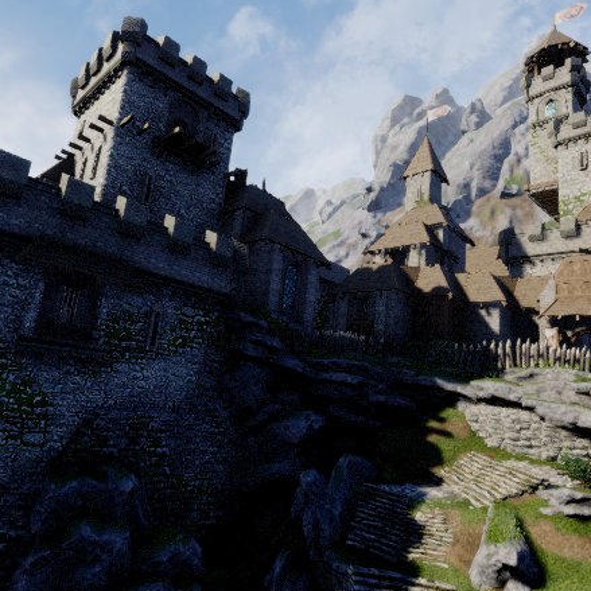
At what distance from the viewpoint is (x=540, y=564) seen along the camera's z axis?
17432 millimetres

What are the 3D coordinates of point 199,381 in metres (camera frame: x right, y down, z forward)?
(-5.81, 5.12, 25.40)

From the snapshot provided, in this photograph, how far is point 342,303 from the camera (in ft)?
130

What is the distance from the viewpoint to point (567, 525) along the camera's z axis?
18481 millimetres

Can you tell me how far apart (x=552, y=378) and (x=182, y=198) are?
26.8m

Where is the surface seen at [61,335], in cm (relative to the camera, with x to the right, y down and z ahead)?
(-1154, 197, 2021)

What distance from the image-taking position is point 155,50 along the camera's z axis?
30.3m

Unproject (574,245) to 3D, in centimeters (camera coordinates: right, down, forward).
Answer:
(2866, -526, 4750)

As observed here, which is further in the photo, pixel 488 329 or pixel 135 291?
pixel 488 329

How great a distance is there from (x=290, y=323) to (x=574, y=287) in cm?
2108

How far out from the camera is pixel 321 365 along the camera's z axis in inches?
1144

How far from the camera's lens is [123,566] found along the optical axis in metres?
17.8

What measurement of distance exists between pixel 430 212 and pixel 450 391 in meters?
24.3

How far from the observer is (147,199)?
29.4m

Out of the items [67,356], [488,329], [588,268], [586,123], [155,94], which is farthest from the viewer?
[586,123]

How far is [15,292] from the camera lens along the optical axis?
1850 cm

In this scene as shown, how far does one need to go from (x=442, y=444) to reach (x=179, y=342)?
16885mm

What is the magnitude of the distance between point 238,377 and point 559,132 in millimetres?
52375

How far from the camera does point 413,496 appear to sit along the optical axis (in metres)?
22.5

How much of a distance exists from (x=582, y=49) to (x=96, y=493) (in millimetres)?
74998

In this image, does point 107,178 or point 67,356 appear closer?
point 67,356

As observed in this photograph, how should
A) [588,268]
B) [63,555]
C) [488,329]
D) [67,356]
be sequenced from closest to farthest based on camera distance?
1. [63,555]
2. [67,356]
3. [588,268]
4. [488,329]

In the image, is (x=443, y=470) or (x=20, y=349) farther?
(x=443, y=470)
